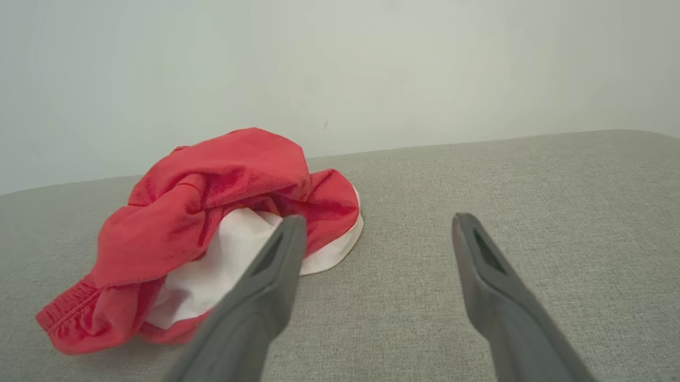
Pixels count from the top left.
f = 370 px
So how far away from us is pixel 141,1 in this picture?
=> 628 millimetres
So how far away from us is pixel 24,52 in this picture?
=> 700 millimetres
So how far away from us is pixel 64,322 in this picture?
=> 236 millimetres
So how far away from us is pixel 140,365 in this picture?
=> 240 millimetres
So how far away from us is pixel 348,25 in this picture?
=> 587 millimetres
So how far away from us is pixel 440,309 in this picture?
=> 225 millimetres
